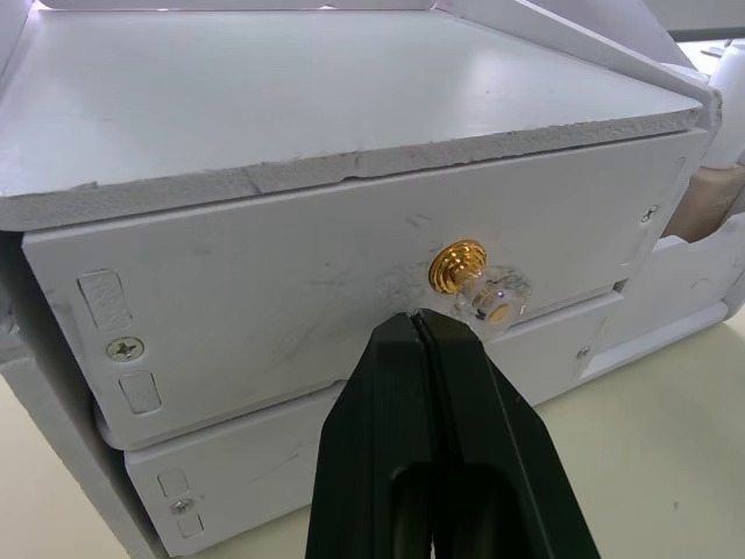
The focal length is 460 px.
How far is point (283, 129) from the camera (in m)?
0.08
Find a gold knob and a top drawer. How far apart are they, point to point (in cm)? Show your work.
Gold knob: pixel (461, 261), depth: about 9.2 cm
Top drawer: pixel (252, 299), depth: about 7.8 cm
Difference across the image: about 3.9 cm
Depth difference = 9.2 - 7.8 = 1.4 cm
Straight-line distance = sqrt(difference across the image^2 + depth difference^2) = sqrt(3.9^2 + 1.4^2) = 4.1 cm
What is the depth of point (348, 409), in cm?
7.3
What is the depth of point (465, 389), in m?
0.07
